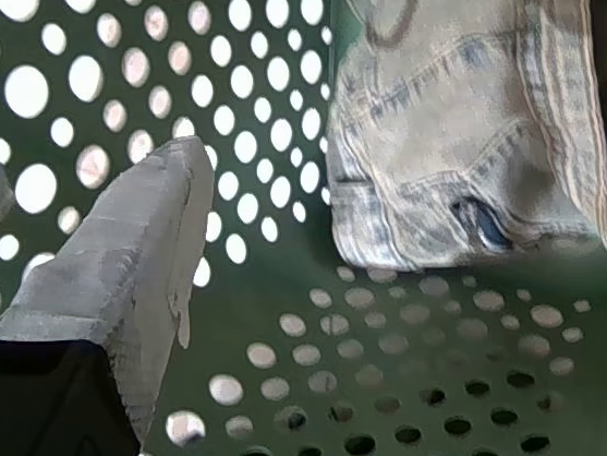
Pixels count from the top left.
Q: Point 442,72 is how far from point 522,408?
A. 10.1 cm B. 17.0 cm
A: B
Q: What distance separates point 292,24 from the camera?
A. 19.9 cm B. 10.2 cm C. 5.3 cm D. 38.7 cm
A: D
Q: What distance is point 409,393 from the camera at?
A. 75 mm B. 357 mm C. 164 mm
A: B
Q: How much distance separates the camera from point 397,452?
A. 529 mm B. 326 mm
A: B
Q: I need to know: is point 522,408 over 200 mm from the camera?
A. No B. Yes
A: B
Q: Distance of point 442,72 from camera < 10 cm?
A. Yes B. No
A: B
